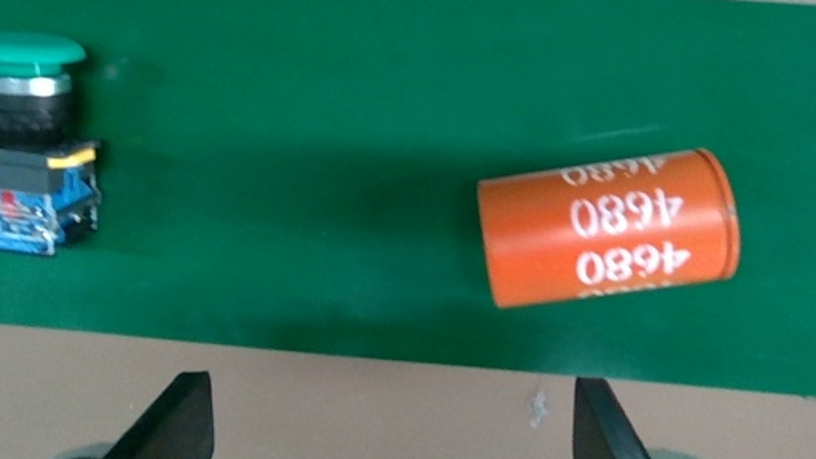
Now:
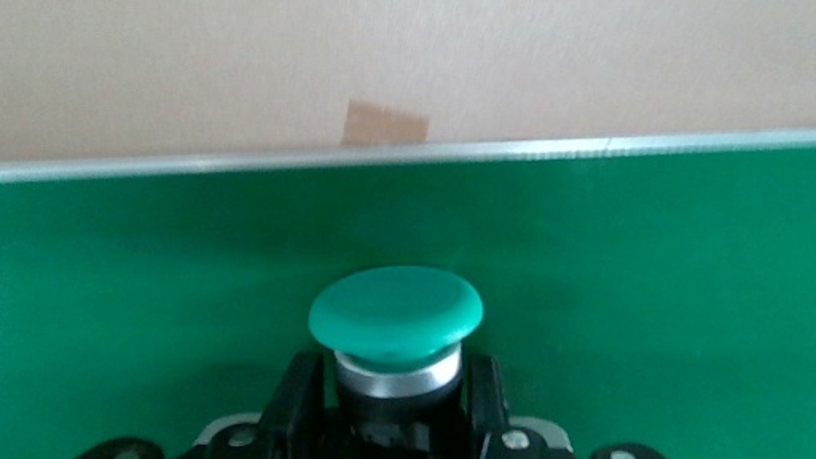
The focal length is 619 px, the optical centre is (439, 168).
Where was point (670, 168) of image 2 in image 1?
[570, 2]
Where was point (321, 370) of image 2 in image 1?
on the gripper
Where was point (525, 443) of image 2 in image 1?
on the gripper
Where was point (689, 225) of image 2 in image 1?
[580, 45]
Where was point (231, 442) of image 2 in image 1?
on the gripper
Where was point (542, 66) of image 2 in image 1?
out of view
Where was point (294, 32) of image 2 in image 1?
out of view
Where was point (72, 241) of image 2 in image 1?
[161, 14]
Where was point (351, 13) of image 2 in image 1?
out of view
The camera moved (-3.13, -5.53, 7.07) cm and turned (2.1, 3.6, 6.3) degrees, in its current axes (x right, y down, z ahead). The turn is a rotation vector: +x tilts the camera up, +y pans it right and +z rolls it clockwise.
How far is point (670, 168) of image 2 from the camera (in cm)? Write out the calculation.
Match in image 1: (570, 2)
Lens distortion: small
Without the rotation = (570, 2) rotated by (-2.1, -3.6, -6.3) degrees = (512, 17)
Shift in x = 512 − 670 = -158 px
Pixels from centre = 512 − 439 = 73 px
Depth = (focal length × move right − pixels from centre × move ahead) ÷ shift = (619 × (-3.13) − 73 × 7.07) ÷ (-158) = (-1937.47 − 516.11) ÷ (-158) = -2453.58 ÷ (-158) = 15.5 cm
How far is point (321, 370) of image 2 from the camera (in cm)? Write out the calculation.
Match in image 1: it moves with the camera, so can't triangulate
Depth by eye ≈ 15.6 cm
